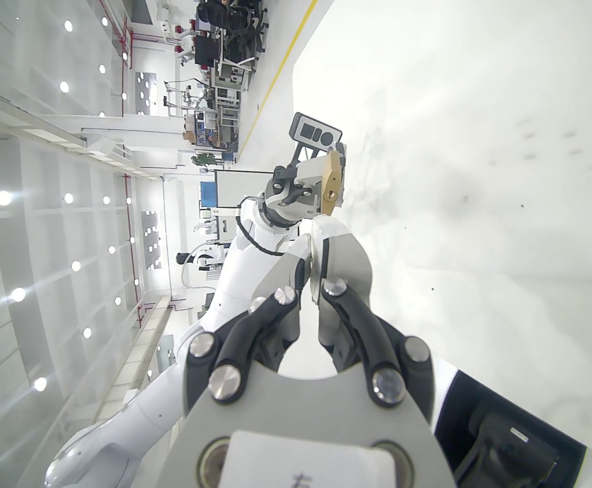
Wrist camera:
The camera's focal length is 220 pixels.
farther object (the key at (332, 179) | the point at (353, 137)):
the point at (353, 137)
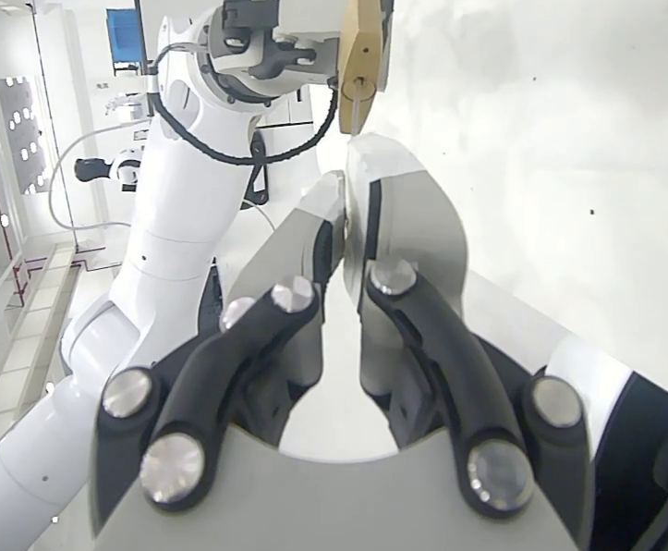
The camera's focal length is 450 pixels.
farther object (the padlock at (361, 47) | the point at (648, 260)):
the point at (648, 260)
